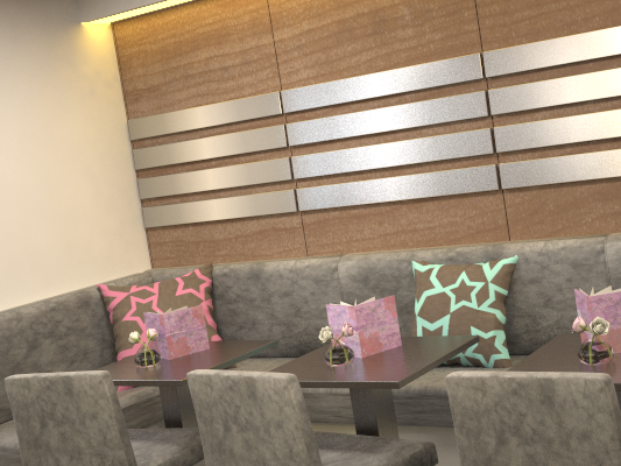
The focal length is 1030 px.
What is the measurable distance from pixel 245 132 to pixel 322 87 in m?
0.43

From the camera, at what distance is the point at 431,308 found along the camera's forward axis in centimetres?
362

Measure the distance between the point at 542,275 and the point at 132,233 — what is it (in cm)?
199

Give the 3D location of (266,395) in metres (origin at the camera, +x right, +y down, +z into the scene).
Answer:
(-0.11, 0.40, 2.57)

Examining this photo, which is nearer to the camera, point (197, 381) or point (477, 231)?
point (197, 381)

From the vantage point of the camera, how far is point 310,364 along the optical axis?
3.10m

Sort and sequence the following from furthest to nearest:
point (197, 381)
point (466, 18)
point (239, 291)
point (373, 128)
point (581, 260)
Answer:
point (239, 291), point (373, 128), point (466, 18), point (581, 260), point (197, 381)

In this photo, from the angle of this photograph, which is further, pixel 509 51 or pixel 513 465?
pixel 509 51

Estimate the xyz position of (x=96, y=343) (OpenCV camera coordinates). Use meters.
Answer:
(-0.87, 0.45, 4.22)

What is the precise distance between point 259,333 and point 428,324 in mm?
890

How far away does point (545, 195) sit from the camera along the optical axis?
144 inches

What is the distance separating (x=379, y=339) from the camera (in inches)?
123

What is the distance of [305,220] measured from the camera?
4.25 metres

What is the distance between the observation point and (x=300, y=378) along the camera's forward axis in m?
2.94

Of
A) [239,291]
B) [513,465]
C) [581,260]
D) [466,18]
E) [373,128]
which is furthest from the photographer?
[239,291]

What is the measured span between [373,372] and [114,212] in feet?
6.83

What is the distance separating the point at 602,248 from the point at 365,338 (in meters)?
0.90

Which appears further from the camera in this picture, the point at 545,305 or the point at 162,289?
the point at 162,289

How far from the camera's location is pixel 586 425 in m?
2.12

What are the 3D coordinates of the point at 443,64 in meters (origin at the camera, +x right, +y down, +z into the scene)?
(0.49, -0.62, 3.77)

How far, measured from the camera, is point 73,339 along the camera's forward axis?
4.13 m

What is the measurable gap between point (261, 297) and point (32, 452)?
133 centimetres

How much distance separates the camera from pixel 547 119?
3603 mm
